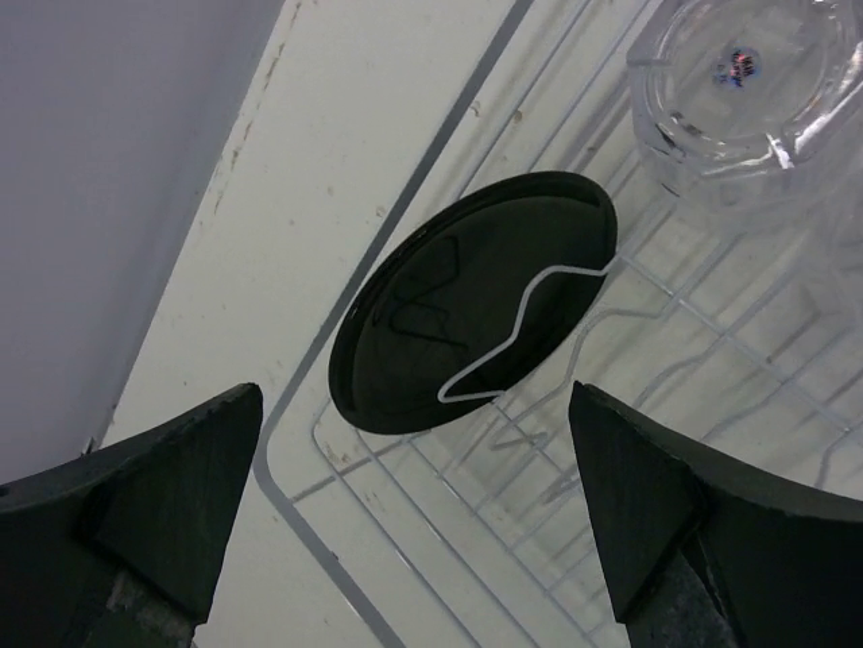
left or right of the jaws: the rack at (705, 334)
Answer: Should be right.
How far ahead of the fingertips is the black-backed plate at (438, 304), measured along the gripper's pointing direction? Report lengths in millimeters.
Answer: Looks like 63 mm.
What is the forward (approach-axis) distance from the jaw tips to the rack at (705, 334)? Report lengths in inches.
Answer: 3.5 in ahead.
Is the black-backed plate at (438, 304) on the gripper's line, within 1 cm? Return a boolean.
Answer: false
